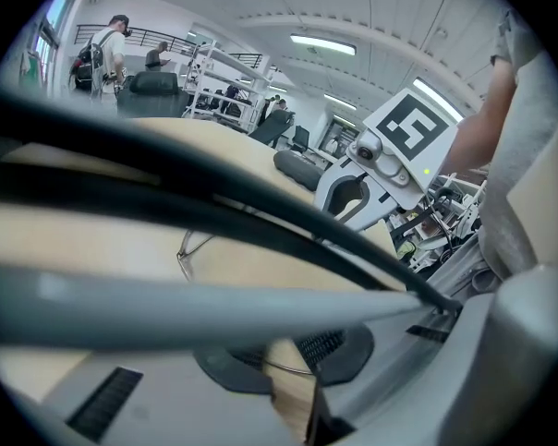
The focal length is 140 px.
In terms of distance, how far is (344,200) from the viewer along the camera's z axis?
185 mm

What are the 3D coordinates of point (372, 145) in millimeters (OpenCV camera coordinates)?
(92, -76, 112)

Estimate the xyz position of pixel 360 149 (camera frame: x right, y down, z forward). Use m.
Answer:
(0.085, -0.076, 0.123)

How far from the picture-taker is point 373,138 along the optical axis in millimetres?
111

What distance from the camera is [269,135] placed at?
4.266 ft

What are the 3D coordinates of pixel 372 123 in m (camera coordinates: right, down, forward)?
(0.095, -0.100, 0.107)

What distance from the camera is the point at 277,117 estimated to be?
53.39 inches

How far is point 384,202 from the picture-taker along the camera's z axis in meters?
0.125

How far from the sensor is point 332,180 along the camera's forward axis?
0.529 ft

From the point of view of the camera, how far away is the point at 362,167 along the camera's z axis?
0.448 feet

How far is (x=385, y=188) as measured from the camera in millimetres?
122

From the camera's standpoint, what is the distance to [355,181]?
15.1cm
